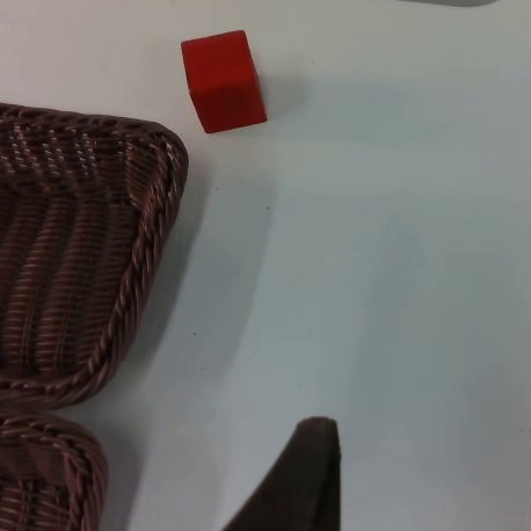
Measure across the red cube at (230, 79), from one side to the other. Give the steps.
Physical size ~ 4.9 cm
Edge pixels: (190, 89), (256, 74)
Apparent size = sqrt((256 - 190)**2 + (89 - 74)**2) = 68 px
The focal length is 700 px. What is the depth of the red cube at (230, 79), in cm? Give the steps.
Distance from the camera = focal length * physical size / apparent size = 700 * 4.9 / 68 = 50.4 cm
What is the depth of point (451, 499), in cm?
42.0
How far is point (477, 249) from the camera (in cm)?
49.4
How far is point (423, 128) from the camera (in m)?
0.54
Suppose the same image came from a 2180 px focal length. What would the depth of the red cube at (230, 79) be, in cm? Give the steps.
Distance from the camera = focal length * physical size / apparent size = 2180 * 4.9 / 68 = 157.1 cm
